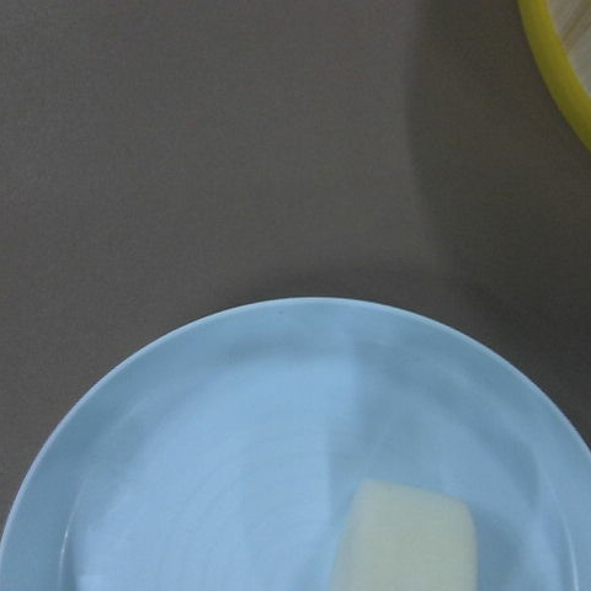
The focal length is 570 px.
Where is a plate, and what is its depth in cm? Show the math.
Position in the image: (205, 432)
Opposite edges: (44, 444), (584, 444)
Span in the image = 584 - 44 = 540 px
Real span ≈ 15.7 cm
Depth = focal length · real span / span in the image = 570 · 15.7 / 540 = 16.6 cm
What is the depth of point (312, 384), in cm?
18.4
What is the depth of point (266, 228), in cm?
19.2
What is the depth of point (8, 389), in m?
0.189
